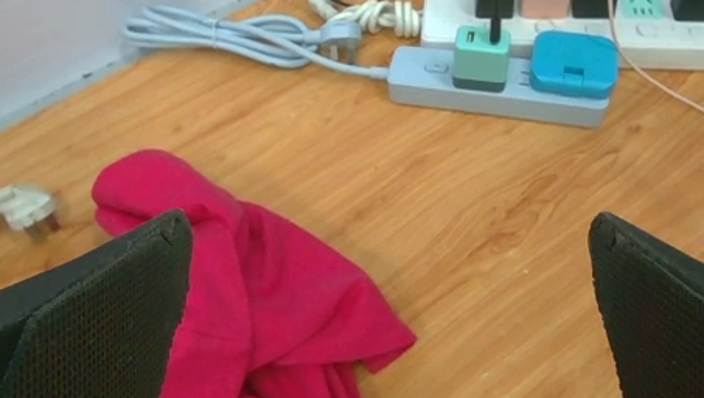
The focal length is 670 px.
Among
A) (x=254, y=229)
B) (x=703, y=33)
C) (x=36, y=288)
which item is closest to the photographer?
(x=36, y=288)

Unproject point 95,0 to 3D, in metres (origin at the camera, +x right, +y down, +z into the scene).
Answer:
(-0.223, -0.173, 0.582)

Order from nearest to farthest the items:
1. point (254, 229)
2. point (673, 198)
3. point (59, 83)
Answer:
point (254, 229) → point (673, 198) → point (59, 83)

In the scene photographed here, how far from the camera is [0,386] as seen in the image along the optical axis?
0.278 ft

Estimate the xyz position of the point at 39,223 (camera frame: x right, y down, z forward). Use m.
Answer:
(-0.230, 0.017, 0.510)

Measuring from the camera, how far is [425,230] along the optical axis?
0.485m

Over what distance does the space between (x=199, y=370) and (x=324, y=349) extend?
0.072m

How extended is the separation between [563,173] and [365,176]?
14.9 cm

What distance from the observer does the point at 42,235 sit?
0.512 metres

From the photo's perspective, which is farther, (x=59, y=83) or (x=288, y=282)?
(x=59, y=83)

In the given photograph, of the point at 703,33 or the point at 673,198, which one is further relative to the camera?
the point at 703,33

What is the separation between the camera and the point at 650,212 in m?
0.472

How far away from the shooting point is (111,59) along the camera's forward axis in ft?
2.054

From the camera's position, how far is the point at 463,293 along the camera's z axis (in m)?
0.455

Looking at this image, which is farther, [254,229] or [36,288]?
[254,229]

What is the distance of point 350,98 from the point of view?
1.844ft

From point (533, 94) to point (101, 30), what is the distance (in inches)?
15.14

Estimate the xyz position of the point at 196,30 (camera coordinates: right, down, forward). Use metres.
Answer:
(-0.136, -0.149, 0.589)

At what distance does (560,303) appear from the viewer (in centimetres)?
44.3

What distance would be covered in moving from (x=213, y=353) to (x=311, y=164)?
8.10 inches

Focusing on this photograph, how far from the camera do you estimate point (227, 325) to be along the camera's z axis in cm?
36.5

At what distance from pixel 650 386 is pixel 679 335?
0.017 m

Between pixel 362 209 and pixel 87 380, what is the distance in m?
0.397
